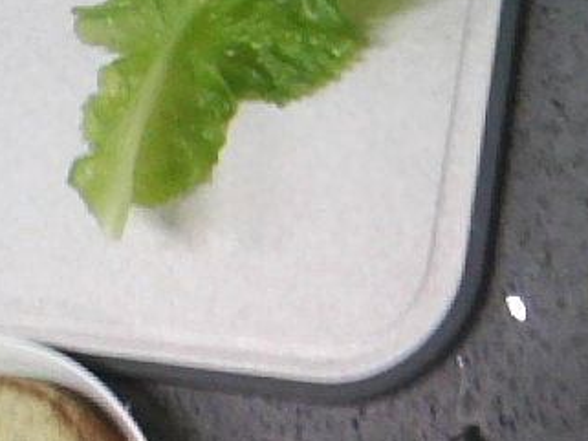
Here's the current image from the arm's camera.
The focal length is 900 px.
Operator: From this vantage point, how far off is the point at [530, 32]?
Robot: 29.3 centimetres.
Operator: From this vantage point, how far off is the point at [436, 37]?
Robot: 29.7 centimetres.
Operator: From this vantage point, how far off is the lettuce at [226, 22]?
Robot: 31.3 centimetres.
